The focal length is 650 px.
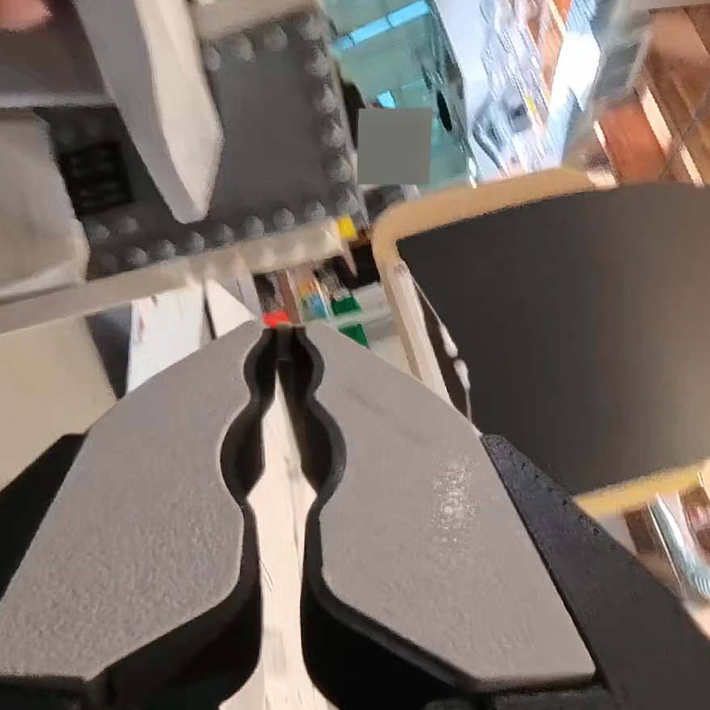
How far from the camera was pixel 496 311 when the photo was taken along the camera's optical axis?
631 mm

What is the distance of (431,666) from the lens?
0.065 m

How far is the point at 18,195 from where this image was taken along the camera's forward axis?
0.154m

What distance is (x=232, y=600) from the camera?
0.228 feet

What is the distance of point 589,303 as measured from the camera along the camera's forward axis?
646mm

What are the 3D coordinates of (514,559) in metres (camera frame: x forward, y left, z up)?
(0.078, -0.018, -0.024)

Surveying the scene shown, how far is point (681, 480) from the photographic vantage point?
607mm

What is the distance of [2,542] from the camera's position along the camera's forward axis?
7.3 cm

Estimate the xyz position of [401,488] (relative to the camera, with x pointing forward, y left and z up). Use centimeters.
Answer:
(8.7, -0.5, -1.8)

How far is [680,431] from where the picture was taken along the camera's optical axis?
62.0cm

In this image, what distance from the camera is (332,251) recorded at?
16.2cm

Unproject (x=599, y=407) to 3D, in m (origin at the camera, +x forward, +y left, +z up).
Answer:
(0.614, -0.215, -0.050)
